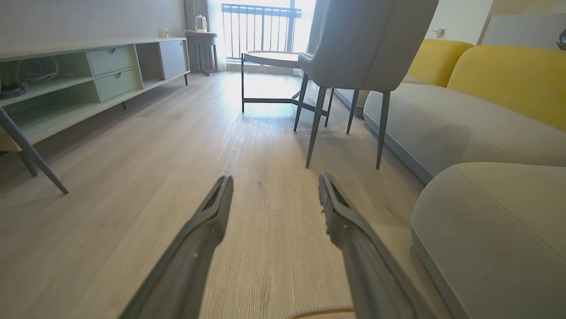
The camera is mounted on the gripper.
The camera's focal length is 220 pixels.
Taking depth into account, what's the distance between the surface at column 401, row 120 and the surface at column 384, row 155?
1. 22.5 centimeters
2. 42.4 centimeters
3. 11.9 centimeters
1.
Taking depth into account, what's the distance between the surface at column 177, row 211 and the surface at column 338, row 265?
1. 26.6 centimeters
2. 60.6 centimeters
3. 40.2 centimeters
2.
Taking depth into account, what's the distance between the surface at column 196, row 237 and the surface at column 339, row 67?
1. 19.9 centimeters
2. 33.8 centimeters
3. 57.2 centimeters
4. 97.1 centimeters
4.
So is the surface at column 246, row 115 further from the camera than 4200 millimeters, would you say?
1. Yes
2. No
2.
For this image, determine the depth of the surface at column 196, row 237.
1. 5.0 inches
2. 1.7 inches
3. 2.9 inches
3.
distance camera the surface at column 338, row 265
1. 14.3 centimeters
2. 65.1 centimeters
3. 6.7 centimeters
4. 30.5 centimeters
2.
